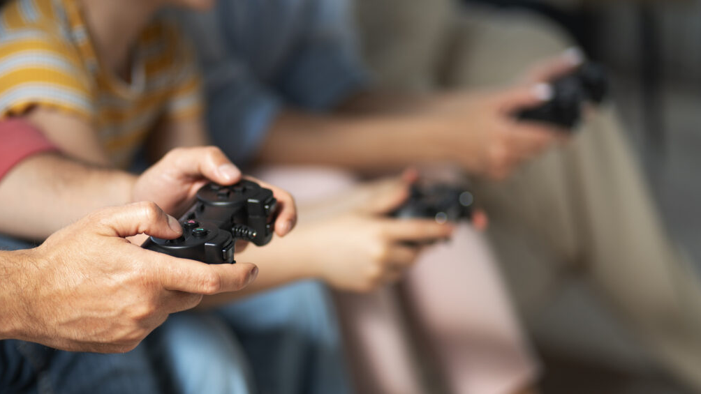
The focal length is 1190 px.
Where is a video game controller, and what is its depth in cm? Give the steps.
Pixel: (223, 222)
Edge pixels: (144, 247), (274, 197)
Span in pixels = √((274 - 144)² + (247 - 197)²) = 139 px
Real span ≈ 11.5 cm
Depth = focal length · real span / span in pixels = 1190 · 11.5 / 139 = 98.5 cm
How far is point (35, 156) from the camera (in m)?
1.152
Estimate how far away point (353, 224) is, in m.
1.358
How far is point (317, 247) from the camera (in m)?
1.349
